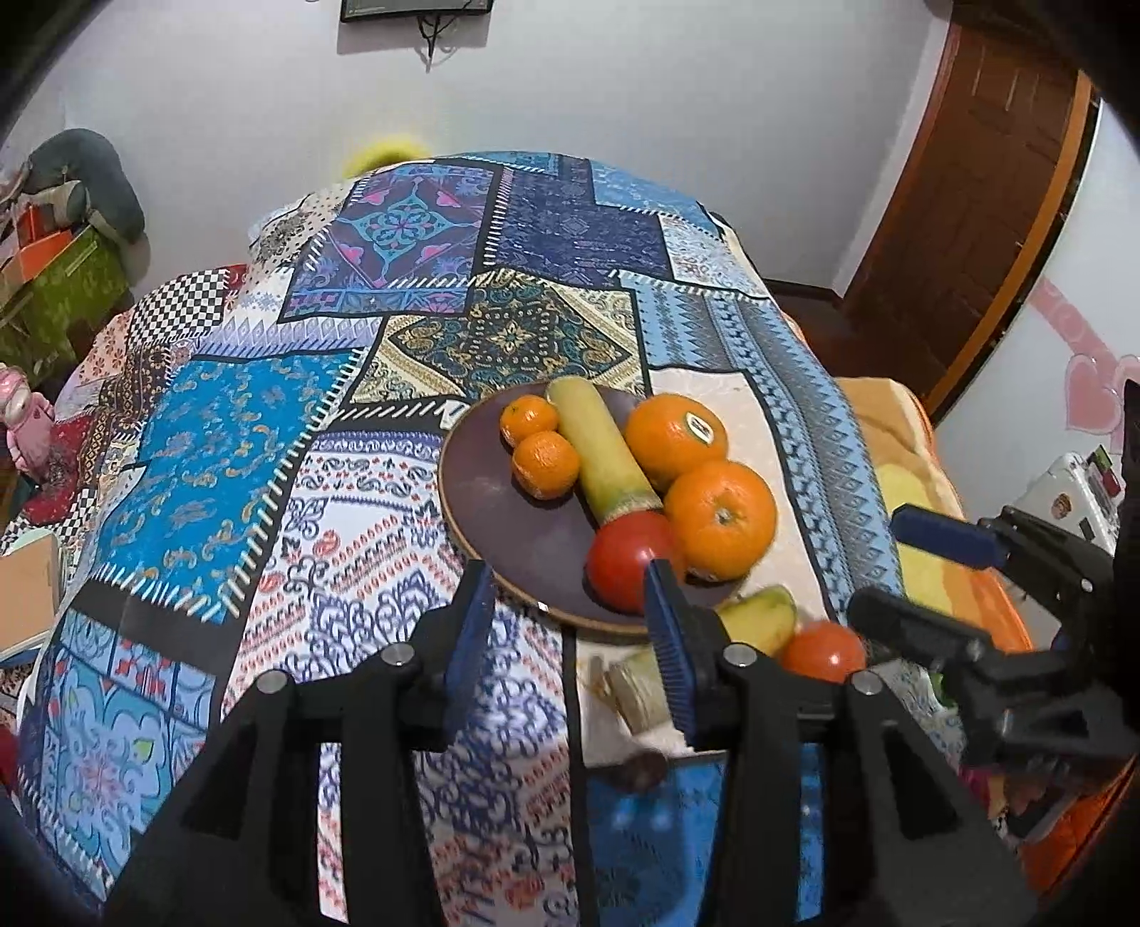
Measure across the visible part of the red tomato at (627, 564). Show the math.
Real span: about 4.7 cm
Edges: (595, 593), (671, 526)
Span in the image = sqrt((671 - 595)^2 + (593 - 526)^2) = 101 px
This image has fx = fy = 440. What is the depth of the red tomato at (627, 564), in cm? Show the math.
Distance from the camera = focal length * real span / span in the image = 440 * 4.7 / 101 = 20.5 cm
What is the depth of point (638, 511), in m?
0.205
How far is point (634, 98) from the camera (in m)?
1.005
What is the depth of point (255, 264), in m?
0.438
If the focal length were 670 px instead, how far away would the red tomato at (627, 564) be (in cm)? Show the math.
Distance from the camera = focal length * real span / span in the image = 670 * 4.7 / 101 = 31.2 cm
